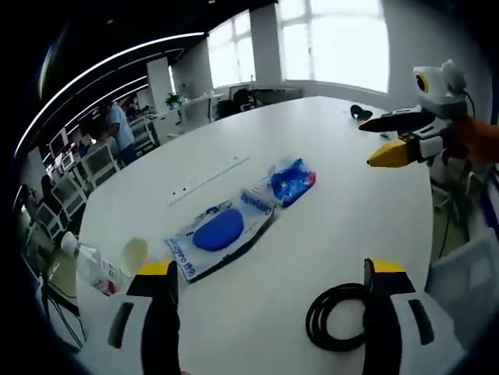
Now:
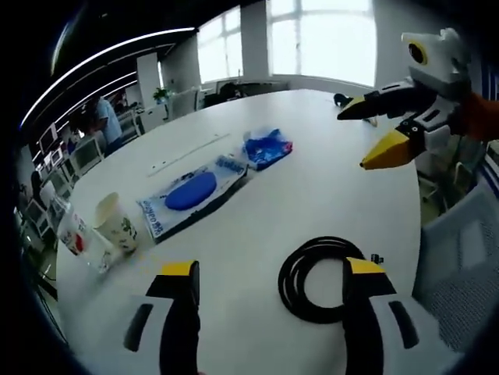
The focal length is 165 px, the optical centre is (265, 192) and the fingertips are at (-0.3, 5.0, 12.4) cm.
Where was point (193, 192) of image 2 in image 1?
[221, 232]
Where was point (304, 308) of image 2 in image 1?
[327, 342]
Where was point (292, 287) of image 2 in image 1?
[317, 325]
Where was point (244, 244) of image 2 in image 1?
[275, 288]
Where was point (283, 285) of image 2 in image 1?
[310, 324]
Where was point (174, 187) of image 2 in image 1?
[200, 223]
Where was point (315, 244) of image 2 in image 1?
[336, 291]
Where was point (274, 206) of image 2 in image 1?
[301, 249]
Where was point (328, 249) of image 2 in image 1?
[348, 293]
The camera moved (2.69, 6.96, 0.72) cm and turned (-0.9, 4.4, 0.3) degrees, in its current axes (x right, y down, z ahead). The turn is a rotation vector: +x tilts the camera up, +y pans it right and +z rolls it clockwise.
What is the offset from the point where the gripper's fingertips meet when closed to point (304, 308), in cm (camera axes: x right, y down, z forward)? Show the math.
Same point in image 1: (327, 342)
Lens distortion: too large to triangulate
Depth by eye: about 13.7 cm
Right of the camera: about 4.1 cm
Down from the camera: about 12.1 cm
From the fingertips = (right, down, depth) - fingertips = (4.1, 12.1, 13.7) - (-0.3, 5.0, 12.4) = (4.4, 7.1, 1.3) cm
Between the fingers? no
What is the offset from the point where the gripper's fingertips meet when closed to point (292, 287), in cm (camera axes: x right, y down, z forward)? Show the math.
Same point in image 1: (317, 325)
Lens distortion: too large to triangulate
Depth by eye: about 15.6 cm
Right of the camera: about 3.0 cm
Down from the camera: about 10.3 cm
From the fingertips = (right, down, depth) - fingertips = (3.0, 10.3, 15.6) - (-0.3, 5.0, 12.4) = (3.3, 5.3, 3.2) cm
Between the fingers? no
